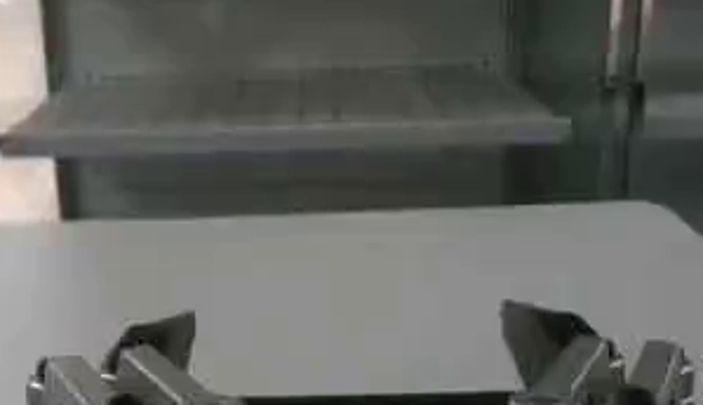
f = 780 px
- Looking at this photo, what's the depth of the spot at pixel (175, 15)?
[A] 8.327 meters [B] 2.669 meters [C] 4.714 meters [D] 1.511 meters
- [D]
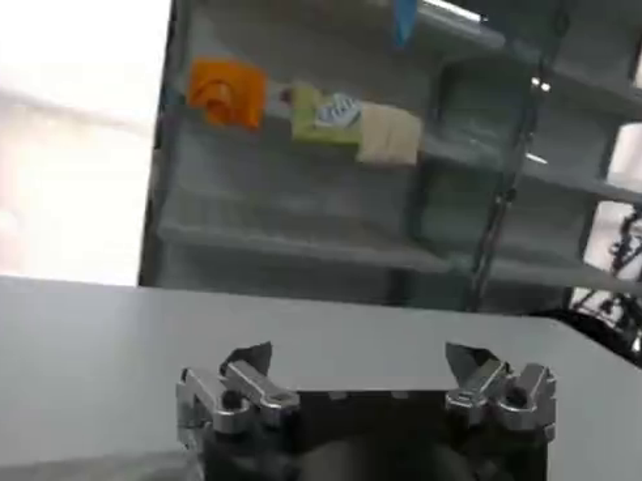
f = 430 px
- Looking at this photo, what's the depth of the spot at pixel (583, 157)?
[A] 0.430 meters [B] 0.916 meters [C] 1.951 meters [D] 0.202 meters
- [C]
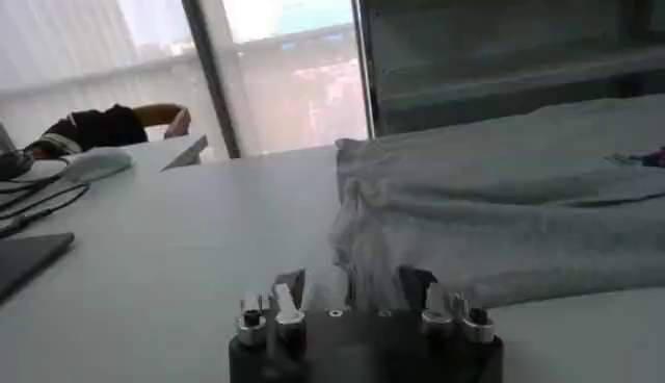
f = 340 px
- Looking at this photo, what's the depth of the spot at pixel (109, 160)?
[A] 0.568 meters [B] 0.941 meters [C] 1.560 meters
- [A]
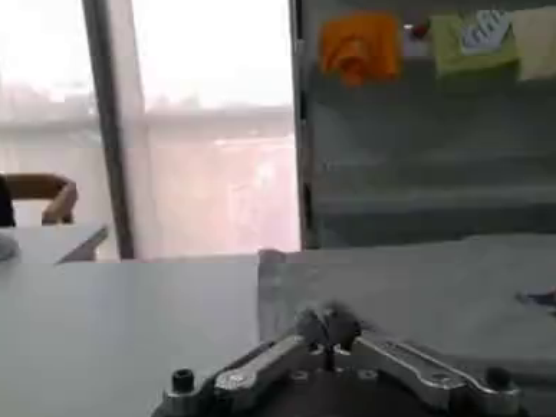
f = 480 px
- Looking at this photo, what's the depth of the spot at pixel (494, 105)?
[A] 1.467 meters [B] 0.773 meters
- [A]
